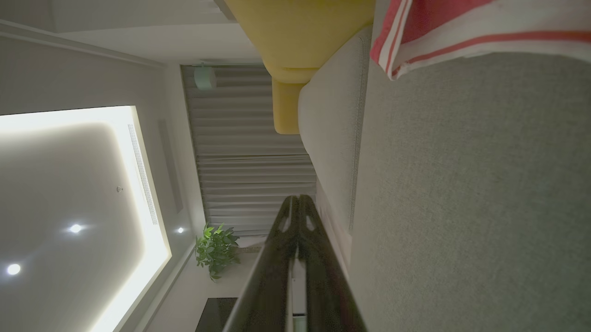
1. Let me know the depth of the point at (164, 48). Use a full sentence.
The photo places the point at (164, 48) at a depth of 2.18 meters.
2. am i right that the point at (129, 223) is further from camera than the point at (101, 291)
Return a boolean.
True
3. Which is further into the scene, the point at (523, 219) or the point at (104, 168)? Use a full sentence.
As for the point at (523, 219) and the point at (104, 168), the farther away is the point at (104, 168).
